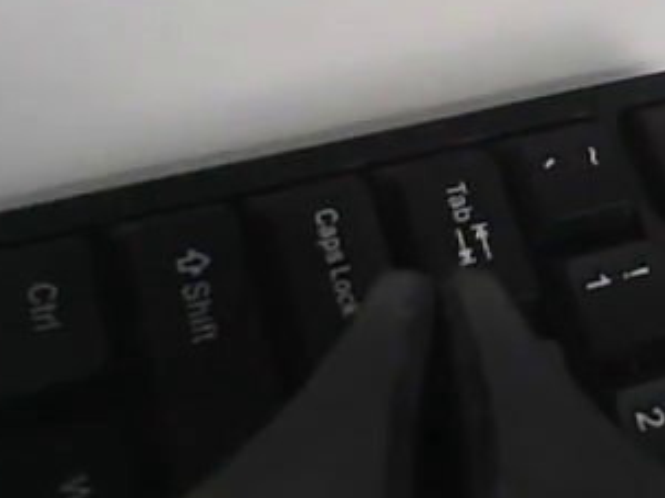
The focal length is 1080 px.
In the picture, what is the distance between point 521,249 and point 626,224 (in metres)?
0.02

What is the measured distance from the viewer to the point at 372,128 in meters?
0.17

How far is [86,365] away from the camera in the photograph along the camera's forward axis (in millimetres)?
139

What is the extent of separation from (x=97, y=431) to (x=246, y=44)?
6.8 cm

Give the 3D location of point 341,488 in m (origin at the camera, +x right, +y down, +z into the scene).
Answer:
(0.001, 0.016, 0.074)

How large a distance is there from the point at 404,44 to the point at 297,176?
0.04m

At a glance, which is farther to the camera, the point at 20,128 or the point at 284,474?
the point at 20,128

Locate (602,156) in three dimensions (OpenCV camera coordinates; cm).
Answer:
(4.0, -1.3, 15.7)

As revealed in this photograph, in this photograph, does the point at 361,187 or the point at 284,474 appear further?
the point at 361,187

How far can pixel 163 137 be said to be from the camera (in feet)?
0.55

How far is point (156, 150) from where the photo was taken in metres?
0.17

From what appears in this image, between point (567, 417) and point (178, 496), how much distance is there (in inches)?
2.51

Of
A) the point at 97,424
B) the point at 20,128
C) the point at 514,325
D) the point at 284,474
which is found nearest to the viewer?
the point at 284,474

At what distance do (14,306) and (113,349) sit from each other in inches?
0.53

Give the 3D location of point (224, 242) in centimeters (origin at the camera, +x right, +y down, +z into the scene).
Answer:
(-1.4, -0.1, 14.6)

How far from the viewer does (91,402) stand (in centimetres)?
13.9

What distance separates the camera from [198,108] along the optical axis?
17.0 cm

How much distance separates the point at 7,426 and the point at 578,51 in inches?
4.28

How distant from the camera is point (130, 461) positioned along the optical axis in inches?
5.39

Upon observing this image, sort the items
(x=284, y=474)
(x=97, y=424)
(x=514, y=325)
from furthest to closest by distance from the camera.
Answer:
1. (x=97, y=424)
2. (x=514, y=325)
3. (x=284, y=474)

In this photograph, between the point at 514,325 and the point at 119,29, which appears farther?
the point at 119,29

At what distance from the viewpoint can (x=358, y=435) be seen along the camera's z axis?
0.08 metres

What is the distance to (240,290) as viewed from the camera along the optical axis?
0.473 feet
